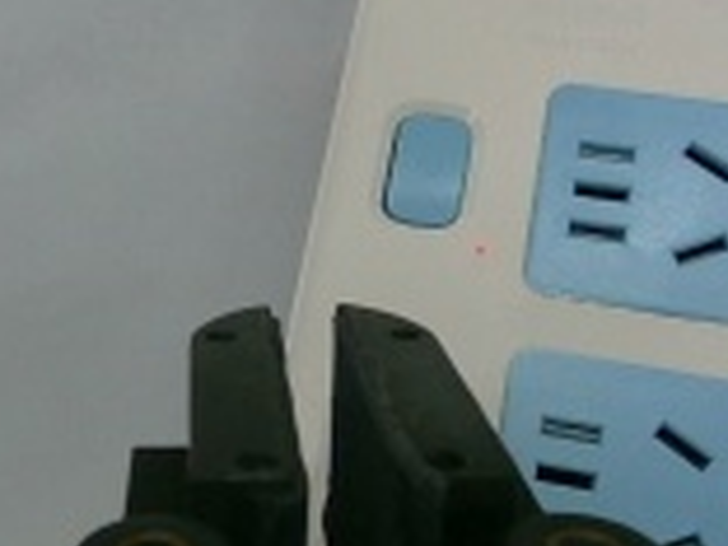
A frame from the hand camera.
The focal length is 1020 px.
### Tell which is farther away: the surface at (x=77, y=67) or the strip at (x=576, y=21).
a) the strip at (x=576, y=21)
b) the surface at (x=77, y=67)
b

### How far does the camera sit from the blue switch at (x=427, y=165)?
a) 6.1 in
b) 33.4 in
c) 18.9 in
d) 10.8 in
a

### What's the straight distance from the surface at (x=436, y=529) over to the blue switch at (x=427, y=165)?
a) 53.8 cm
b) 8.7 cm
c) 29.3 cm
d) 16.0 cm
b

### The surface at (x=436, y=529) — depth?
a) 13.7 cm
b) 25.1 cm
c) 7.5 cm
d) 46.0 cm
c

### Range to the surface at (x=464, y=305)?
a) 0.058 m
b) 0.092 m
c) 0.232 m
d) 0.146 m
d

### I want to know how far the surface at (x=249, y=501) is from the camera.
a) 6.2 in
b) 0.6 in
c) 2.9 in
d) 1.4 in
c

